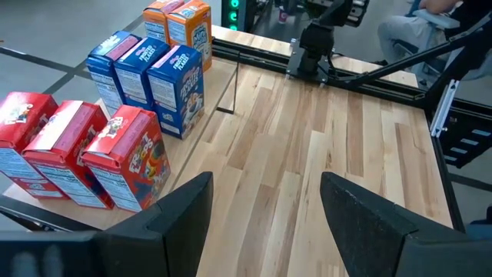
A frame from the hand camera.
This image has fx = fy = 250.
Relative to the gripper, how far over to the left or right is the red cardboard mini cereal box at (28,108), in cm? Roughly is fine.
24 cm to the left
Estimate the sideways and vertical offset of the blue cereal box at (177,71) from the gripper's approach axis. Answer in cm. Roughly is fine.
10 cm to the left, then 3 cm up
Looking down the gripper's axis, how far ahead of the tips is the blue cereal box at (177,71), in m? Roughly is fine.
0.23 m
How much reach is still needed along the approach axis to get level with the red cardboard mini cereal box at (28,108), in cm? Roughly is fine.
15 cm
